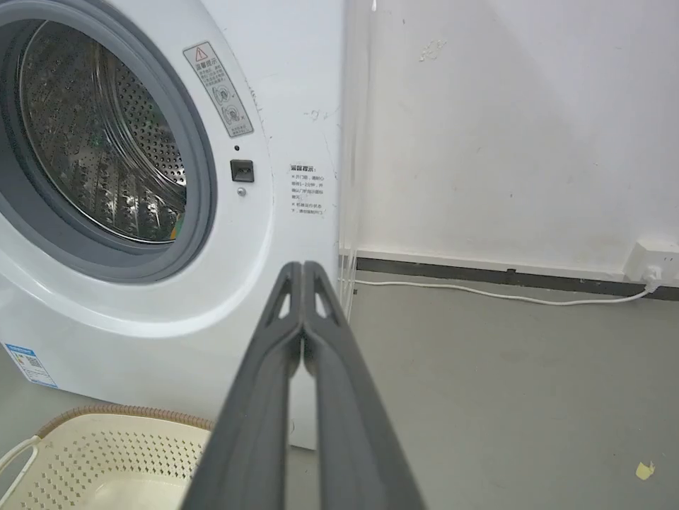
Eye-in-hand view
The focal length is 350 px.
### how far the spot at pixel (139, 19) from the spot at pixel (178, 100)
(1) 3.8 cm (2) 7.0 cm (3) 12.7 cm (4) 23.2 cm
2

### What distance separates the spot at pixel (660, 173) from the spot at pixel (337, 84)?
(1) 390.5 cm (2) 85.9 cm (3) 183.1 cm
2

### Depth-wise, how much farther is the spot at pixel (660, 173) than the spot at pixel (337, 84)?
(1) 30.3 cm (2) 52.7 cm (3) 91.9 cm
2

